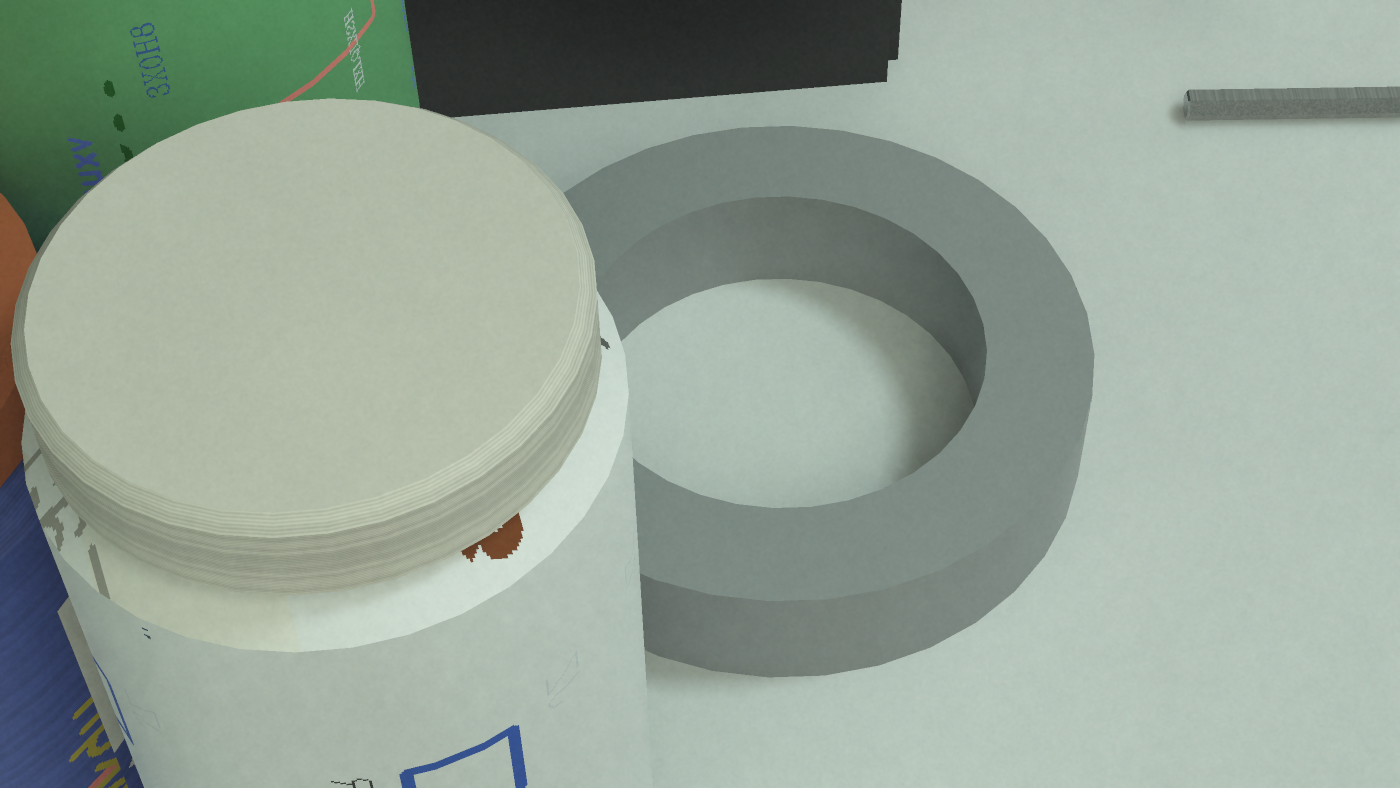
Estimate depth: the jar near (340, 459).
Roughly 26.0 cm.
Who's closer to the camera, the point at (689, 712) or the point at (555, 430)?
The point at (555, 430) is closer.
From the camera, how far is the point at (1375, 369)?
The camera is 46.2 cm from the point at (1375, 369).
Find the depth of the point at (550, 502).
I'd estimate 27.6 cm.
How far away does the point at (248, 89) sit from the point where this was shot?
Somewhere near 33.7 cm.
